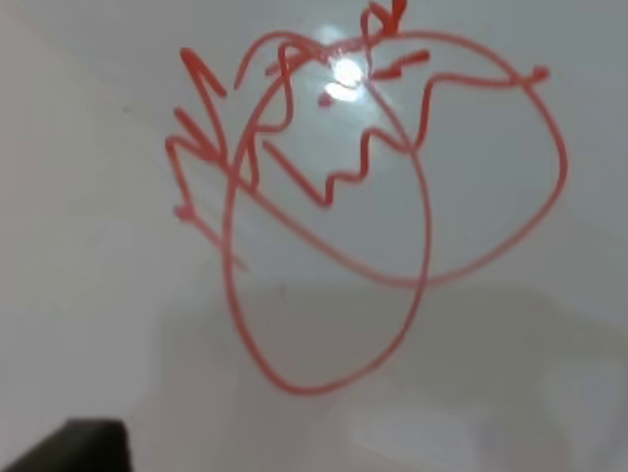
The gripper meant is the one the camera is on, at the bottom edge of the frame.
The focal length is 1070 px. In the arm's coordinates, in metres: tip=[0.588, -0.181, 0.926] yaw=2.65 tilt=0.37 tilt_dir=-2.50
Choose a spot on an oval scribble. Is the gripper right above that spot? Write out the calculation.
Oval scribble: pixel (365, 191)
Spot straight below the gripper: (348, 254)
Offset right in the picture ≈ 0.005 m
Offset up in the picture ≈ 0.018 m
Picture right, in the arm's axes = (cos(yaw), sin(yaw)) = (cos(2.65), sin(2.65)) = (-0.882, 0.472)
Picture up, in the arm's axes = (-sin(yaw), cos(yaw)) = (-0.472, -0.882)
Move = offset right · picture right + offset up · picture up = 0.005 · (-0.882, 0.472) + 0.018 · (-0.472, -0.882) = (-0.013, -0.014) m
New position = tip + move = (0.588, -0.181) + (-0.013, -0.014) = (0.575, -0.195) m
Length of the move = √((-0.013)² + (-0.014)²) = 0.019 m
Lined up (within 0.02 m)? 0.019 < 0.02, so yes
